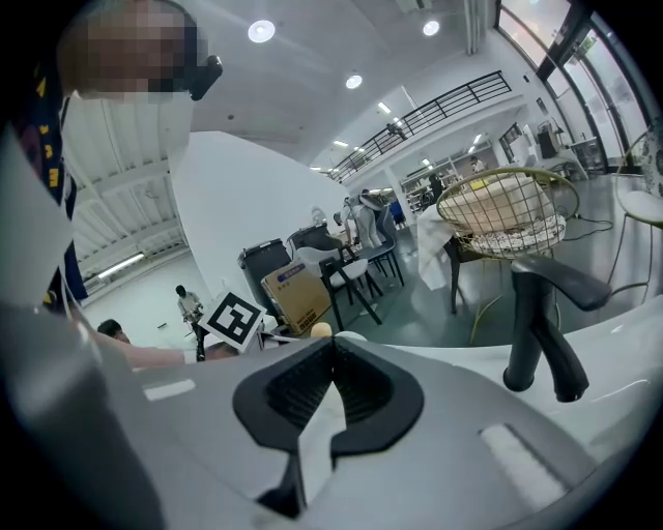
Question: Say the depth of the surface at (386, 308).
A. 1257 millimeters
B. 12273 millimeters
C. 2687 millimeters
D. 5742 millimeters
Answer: A

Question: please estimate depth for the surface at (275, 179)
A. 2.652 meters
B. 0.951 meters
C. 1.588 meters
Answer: A

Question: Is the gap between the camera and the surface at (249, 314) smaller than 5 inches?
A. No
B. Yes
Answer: A

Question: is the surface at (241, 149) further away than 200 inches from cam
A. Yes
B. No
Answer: B

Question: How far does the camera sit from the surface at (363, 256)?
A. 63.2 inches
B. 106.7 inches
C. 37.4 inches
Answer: A

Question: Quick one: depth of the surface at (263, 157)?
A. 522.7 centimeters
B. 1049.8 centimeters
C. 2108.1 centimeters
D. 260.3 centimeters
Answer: D

